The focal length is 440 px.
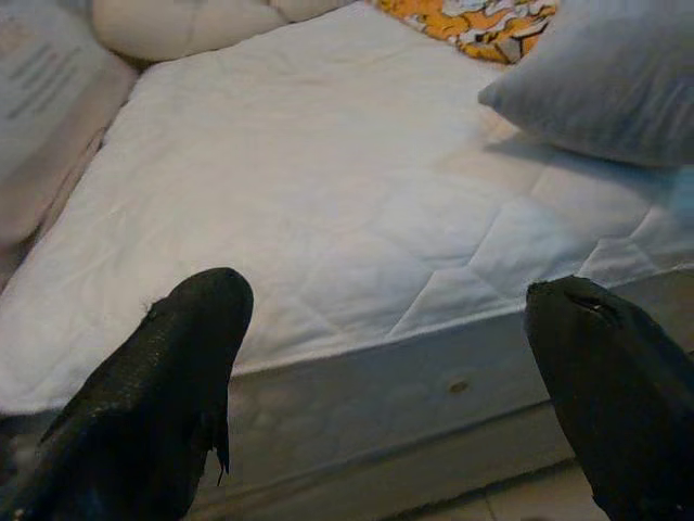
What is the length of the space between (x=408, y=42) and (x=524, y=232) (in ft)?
2.107

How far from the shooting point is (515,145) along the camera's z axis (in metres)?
0.561

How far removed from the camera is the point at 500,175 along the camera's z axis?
526 millimetres

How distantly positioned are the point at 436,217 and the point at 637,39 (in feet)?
0.819

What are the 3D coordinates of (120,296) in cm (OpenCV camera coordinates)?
(-26.7, 3.9, 51.4)

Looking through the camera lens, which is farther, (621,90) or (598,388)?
(621,90)

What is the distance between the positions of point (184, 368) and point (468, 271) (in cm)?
42.5

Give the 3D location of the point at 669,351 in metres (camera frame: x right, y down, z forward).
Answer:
(0.049, 0.013, 0.068)

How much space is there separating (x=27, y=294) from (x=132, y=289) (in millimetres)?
142

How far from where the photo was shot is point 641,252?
1.579 feet

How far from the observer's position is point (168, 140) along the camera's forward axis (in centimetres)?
83.4

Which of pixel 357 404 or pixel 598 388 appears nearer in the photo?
pixel 598 388

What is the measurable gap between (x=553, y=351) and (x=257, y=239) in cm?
46.7

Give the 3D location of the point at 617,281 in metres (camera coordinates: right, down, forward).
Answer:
(0.294, 0.020, 0.487)

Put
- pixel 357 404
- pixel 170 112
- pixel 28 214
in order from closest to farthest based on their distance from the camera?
pixel 357 404 < pixel 28 214 < pixel 170 112

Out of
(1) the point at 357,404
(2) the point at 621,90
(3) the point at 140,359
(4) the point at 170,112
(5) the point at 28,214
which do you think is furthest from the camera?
(4) the point at 170,112

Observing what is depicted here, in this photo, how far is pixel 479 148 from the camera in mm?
579

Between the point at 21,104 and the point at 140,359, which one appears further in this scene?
the point at 21,104

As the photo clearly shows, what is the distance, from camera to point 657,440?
62mm

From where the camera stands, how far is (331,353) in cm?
46.8

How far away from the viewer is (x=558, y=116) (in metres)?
0.462

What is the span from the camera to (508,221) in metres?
0.482

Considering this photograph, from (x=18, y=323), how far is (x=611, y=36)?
0.700 m
